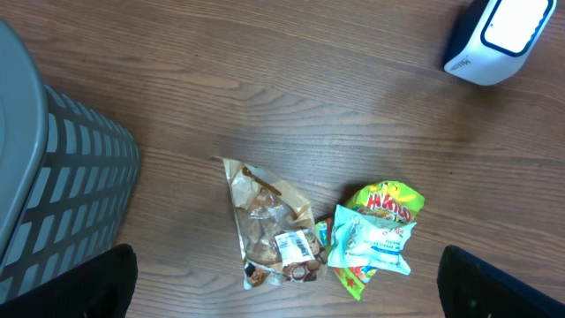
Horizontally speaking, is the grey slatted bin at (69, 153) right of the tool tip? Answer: No
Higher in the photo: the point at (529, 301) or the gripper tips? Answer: The gripper tips
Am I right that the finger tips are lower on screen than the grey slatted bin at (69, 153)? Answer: Yes
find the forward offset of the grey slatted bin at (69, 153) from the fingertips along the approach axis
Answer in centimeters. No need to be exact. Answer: 12 centimeters
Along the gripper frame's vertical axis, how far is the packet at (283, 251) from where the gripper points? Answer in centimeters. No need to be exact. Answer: 21 centimeters down
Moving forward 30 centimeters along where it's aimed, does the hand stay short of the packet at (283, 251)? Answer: No
